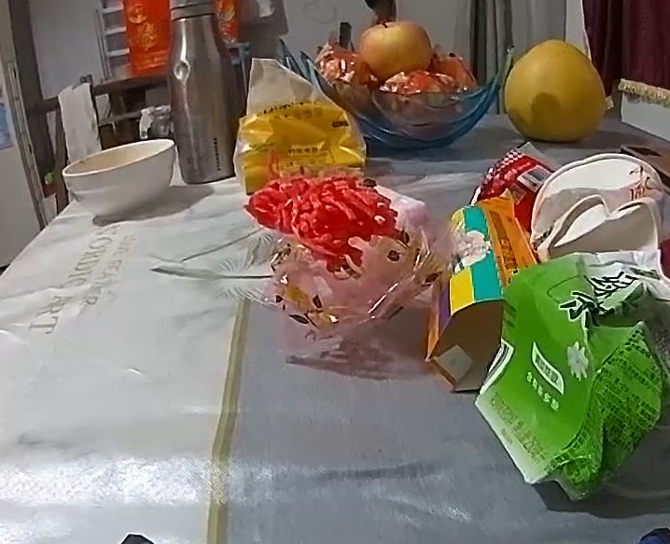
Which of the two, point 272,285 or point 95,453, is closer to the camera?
point 95,453

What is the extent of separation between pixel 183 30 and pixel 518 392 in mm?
529

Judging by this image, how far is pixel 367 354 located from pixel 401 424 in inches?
2.21

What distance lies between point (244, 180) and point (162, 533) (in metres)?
0.398

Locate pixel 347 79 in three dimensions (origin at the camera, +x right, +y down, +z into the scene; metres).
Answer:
(0.010, -0.209, 0.601)

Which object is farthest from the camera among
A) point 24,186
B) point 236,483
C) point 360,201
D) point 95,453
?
point 24,186

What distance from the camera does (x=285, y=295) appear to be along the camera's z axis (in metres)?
0.270

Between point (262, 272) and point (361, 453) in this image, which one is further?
point (262, 272)

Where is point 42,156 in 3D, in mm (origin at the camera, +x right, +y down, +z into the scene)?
(-1304, -561, 2315)

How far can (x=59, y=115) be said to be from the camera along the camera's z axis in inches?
81.59

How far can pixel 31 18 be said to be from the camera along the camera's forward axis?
86.01 inches

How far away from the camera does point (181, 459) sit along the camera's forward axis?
22.9 centimetres

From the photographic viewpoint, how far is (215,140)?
60.2 centimetres

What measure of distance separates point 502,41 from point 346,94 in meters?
2.001

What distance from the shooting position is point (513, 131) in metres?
0.728

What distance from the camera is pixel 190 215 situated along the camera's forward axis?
517 mm

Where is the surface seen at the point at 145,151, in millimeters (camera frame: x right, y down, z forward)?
(-201, -132, 583)

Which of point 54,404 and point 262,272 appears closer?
point 54,404

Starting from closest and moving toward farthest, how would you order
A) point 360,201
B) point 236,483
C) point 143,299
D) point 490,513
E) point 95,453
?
point 490,513, point 236,483, point 95,453, point 360,201, point 143,299

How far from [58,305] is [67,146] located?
76.92 inches

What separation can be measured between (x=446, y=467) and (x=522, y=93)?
1.845ft

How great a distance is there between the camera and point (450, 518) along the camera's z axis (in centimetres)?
18.6

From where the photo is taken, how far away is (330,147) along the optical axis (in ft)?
1.854
